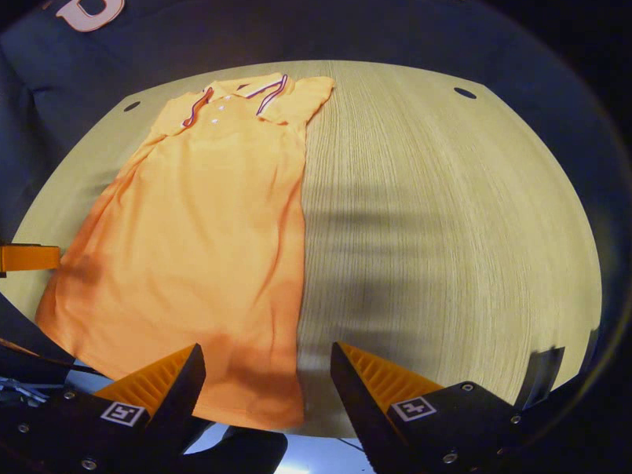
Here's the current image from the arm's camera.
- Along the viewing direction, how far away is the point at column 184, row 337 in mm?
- 166 mm
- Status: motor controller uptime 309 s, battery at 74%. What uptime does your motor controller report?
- My motor controller reports an uptime of 309 s.
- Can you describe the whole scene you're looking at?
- An orange polo shirt with striped trim on its collar lies on the left side of a light wood-grain table, and the right side of the table is clear. Two black and orange gripper fingers with square printed markers reach in from the bottom of the view. The area around the table is mostly dark.
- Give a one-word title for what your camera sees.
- Laundry
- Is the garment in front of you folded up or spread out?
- Spread out flat
